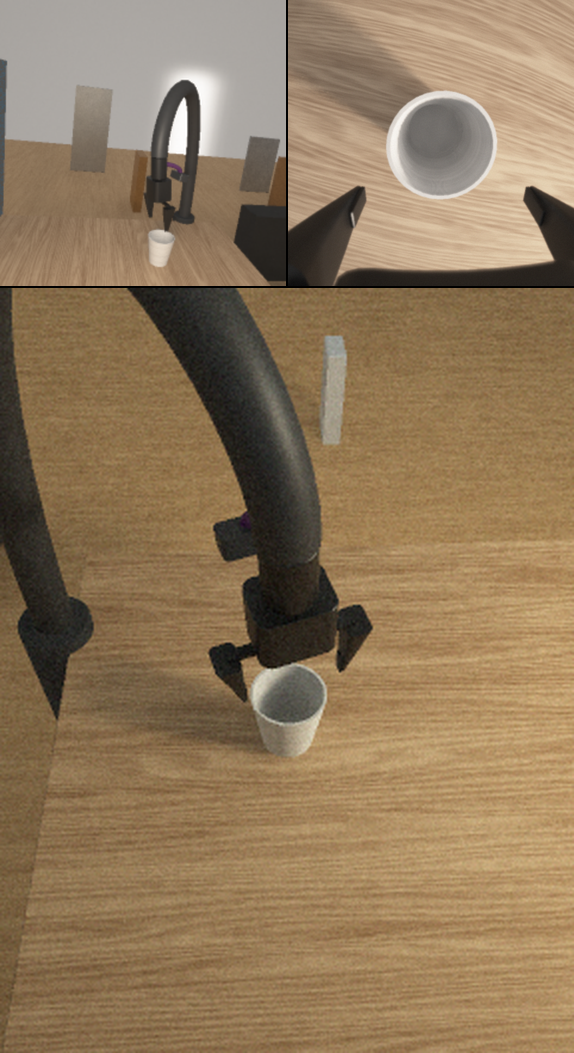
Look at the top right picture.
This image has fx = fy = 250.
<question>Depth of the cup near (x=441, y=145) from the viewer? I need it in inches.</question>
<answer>10.1 inches.</answer>
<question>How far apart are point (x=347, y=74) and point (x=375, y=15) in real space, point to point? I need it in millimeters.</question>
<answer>68 millimeters.</answer>
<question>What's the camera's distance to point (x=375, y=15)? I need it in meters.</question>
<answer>0.224 meters.</answer>
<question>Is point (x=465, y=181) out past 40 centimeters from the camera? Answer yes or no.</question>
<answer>No.</answer>
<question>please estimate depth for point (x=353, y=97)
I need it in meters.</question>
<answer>0.242 meters.</answer>
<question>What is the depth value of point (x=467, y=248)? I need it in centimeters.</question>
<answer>29.4 centimeters.</answer>
